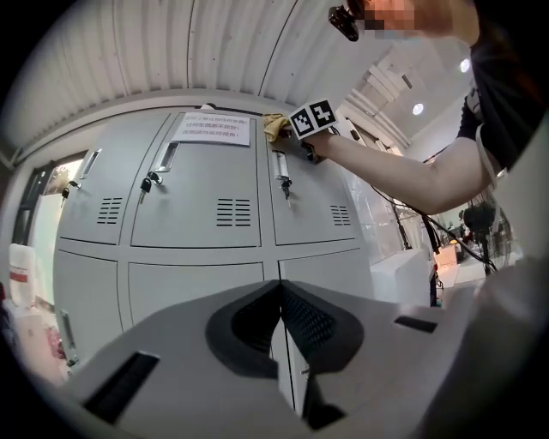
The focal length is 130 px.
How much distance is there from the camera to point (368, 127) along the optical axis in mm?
3107

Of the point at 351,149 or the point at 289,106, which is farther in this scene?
the point at 289,106

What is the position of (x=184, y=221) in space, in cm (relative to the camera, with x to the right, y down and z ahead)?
(-17.6, 0.7, 21.8)

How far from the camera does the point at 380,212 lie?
1.963 ft

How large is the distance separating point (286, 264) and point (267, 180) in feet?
0.66

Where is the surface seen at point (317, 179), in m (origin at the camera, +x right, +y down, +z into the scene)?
(0.125, -0.118, 0.376)

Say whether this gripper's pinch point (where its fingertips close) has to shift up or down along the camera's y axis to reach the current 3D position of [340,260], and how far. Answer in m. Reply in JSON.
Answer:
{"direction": "down", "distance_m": 0.055}

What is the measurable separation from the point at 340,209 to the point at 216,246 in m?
0.35

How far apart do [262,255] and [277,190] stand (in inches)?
6.23

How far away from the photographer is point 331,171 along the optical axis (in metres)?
0.42

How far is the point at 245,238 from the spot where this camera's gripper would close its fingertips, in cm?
15.5

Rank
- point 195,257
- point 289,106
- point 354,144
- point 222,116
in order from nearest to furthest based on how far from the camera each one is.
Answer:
point 195,257 < point 354,144 < point 222,116 < point 289,106

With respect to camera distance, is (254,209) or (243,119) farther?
(243,119)

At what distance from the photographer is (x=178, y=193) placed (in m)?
0.23

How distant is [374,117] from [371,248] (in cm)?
478.5

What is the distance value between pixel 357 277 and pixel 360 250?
0.08m

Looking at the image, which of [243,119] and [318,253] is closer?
[318,253]

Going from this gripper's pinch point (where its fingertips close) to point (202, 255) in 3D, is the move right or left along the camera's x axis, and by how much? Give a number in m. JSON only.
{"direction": "left", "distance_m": 0.141}

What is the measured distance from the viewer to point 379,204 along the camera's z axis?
2.038 ft

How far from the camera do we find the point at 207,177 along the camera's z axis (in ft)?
0.86

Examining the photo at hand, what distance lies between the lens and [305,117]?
232mm

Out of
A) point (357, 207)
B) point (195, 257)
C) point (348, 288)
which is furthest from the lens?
point (357, 207)

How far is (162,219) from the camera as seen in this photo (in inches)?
7.98

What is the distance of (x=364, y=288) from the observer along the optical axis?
0.30m

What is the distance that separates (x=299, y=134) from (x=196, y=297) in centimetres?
40.2

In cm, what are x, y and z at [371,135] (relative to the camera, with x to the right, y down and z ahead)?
(314.4, -275.1, 332.5)

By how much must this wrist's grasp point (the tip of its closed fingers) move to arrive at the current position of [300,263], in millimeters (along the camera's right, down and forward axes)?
(43, 44, 155)
